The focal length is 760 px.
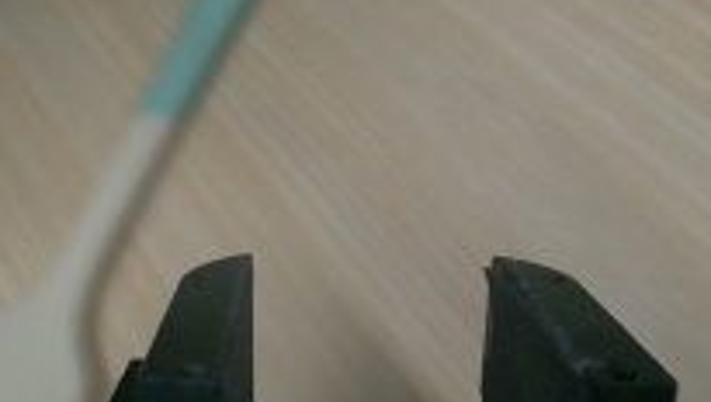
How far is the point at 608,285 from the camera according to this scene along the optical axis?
133 mm

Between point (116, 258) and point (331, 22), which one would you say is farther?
point (331, 22)

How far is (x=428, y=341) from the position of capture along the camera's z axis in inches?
5.15

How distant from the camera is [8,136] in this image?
0.521ft

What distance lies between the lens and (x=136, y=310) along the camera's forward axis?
138 mm

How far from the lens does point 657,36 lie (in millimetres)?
156

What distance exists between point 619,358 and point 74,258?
10.4cm

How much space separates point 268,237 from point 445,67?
5.0cm

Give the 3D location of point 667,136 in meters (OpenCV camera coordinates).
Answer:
(0.058, -0.012, 0.145)

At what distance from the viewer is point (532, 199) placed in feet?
0.464

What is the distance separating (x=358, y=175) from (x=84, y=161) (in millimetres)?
57

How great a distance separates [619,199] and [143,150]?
0.300 feet

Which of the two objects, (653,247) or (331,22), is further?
(331,22)

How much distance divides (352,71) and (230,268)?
74 mm

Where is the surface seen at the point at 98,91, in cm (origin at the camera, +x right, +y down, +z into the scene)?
(-5.6, -2.3, 16.2)

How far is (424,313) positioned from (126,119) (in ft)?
0.246

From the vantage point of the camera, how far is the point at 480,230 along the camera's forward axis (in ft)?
0.458

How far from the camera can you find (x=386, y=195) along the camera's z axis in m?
0.144

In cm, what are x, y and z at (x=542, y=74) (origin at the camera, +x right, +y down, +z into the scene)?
(3.7, -2.5, 15.4)

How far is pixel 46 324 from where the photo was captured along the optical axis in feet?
0.438
